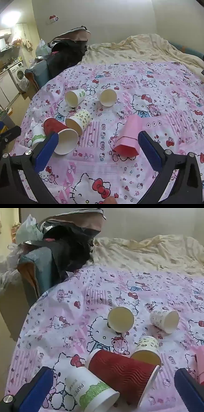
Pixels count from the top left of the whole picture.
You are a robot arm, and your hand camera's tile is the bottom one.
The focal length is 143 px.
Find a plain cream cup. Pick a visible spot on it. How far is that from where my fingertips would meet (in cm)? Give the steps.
Where the fingertips would meet: pixel (112, 364), depth ~ 13.1 cm
Plain cream cup: pixel (120, 318), depth ~ 37.5 cm
Forward = object depth - fingertip depth = 37.5 - 13.1 = 24.4 cm
Right of the fingertips ~ 2.0 cm
Down from the fingertips ~ -5.7 cm
Distance = sqrt(forward**2 + right**2 + down**2) = sqrt(24.4**2 + 2.0**2 + (-5.7)**2) = 25.1 cm
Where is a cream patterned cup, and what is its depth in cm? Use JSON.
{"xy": [146, 350], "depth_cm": 27.7}
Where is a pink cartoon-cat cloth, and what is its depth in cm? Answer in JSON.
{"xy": [182, 294], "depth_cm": 59.2}
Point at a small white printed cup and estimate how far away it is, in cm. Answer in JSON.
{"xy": [164, 318], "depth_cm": 37.4}
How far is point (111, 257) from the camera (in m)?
1.035
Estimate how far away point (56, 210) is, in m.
1.053
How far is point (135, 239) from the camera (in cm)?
138.3
